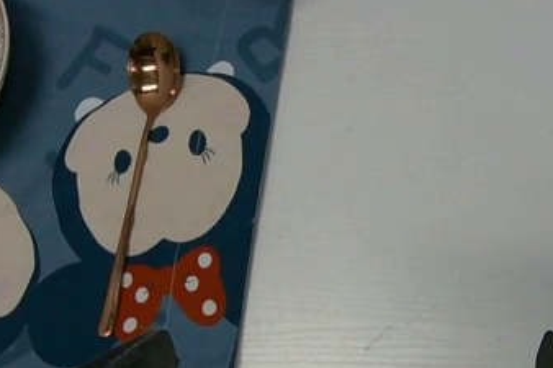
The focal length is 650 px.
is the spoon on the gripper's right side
No.

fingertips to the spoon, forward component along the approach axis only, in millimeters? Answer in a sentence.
The spoon is 296mm ahead.

